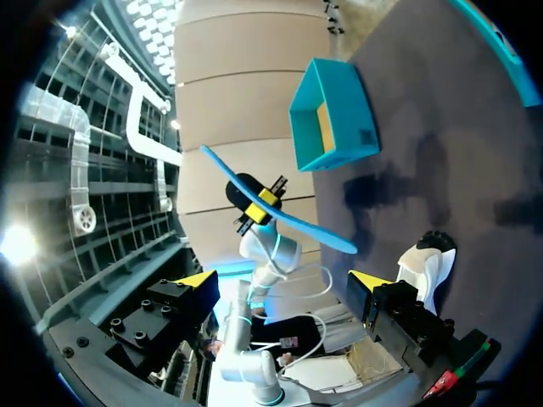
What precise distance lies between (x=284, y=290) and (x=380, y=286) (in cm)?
218.5

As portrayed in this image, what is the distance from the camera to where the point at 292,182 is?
173.9cm

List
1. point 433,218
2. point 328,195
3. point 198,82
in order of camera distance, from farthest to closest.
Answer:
point 198,82, point 328,195, point 433,218

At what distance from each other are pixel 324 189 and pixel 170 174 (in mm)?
6953

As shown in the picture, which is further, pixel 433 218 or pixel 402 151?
pixel 402 151

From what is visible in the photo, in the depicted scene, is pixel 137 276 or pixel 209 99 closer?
pixel 209 99

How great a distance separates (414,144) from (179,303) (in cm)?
43.8

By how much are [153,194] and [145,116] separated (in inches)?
113.81

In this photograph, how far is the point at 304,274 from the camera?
2.089 metres

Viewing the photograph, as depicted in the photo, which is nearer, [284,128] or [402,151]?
[402,151]

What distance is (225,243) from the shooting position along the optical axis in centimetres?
181.3

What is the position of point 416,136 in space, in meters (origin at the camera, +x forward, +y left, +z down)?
(0.277, -0.281, -0.154)

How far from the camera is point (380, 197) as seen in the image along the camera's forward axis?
0.448 m

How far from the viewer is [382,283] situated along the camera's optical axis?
0.082 m

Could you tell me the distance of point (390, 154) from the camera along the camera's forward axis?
0.374m

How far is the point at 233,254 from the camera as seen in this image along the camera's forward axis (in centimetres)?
192.0

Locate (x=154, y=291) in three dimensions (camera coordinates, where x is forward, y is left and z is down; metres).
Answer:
(0.063, 0.062, 0.040)

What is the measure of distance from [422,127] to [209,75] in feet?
6.571

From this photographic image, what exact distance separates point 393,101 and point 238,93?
1754 mm

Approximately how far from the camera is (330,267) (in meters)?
0.901

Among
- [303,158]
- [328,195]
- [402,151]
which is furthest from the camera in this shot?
[328,195]

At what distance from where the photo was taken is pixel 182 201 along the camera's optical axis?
156.1 centimetres

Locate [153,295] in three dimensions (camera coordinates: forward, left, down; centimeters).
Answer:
(6.2, 6.3, 4.2)
